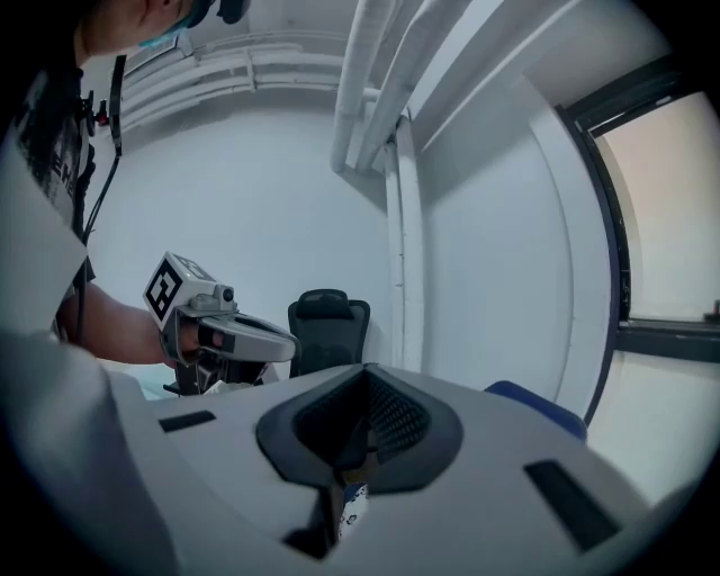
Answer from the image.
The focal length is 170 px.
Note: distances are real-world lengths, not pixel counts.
### Could you work out the distance between pixel <428, 291> and pixel <379, 340>? A rough figure will do. Don't use digits.
twenty-one inches

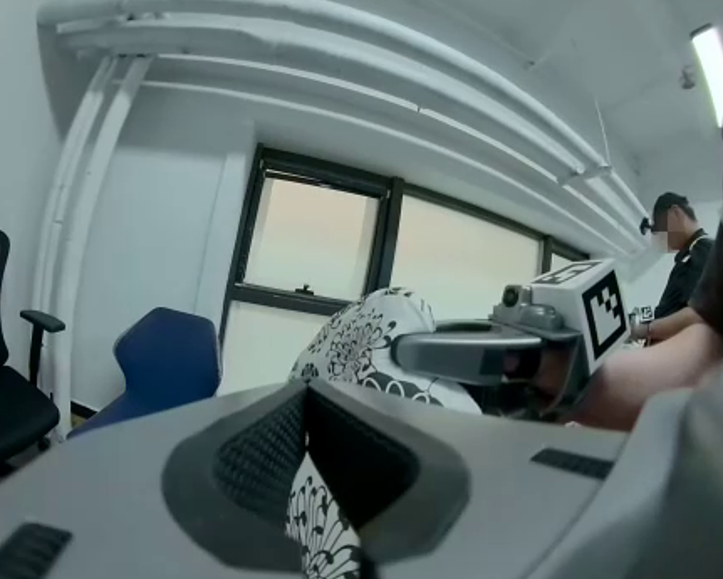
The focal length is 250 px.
### Could you work out the distance between pixel <277, 311> and pixel <314, 286>? A rough figure will do. Don't use digits.
eleven inches

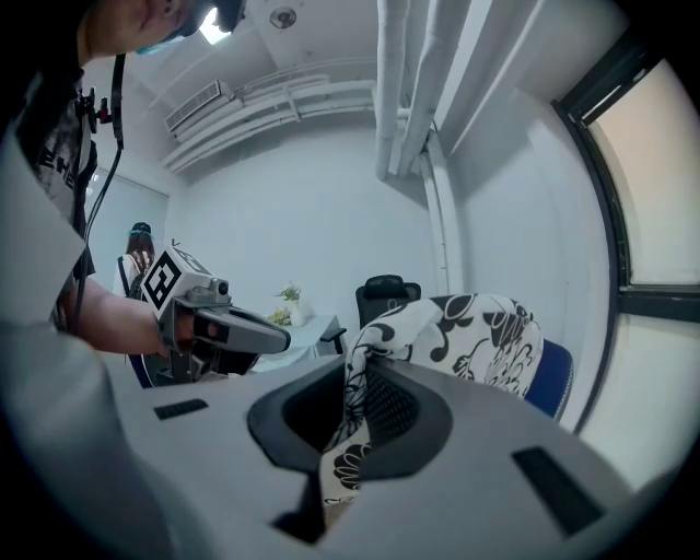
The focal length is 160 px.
### Could you work out the distance between pixel <236, 233> and pixel <497, 264>? A rough figure will do. Don't use digits.
eighty-seven inches

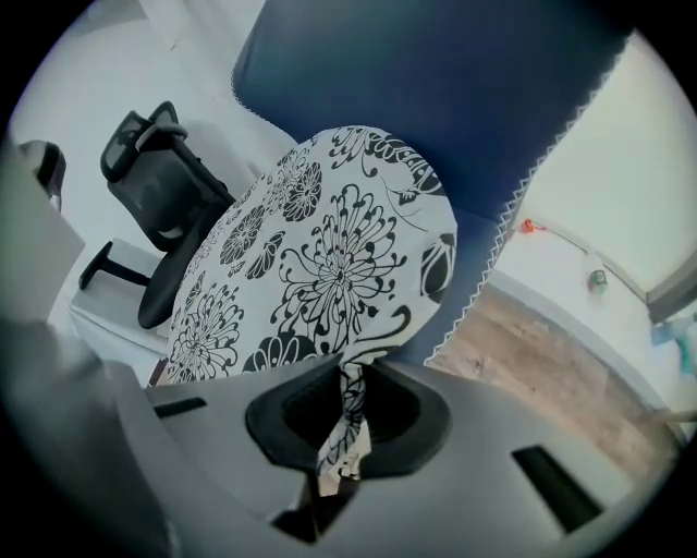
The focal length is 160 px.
### Could you work out the distance between pixel <229, 176> and pixel <306, 143>? A rough figure will do. Don't use digits.
thirty-seven inches

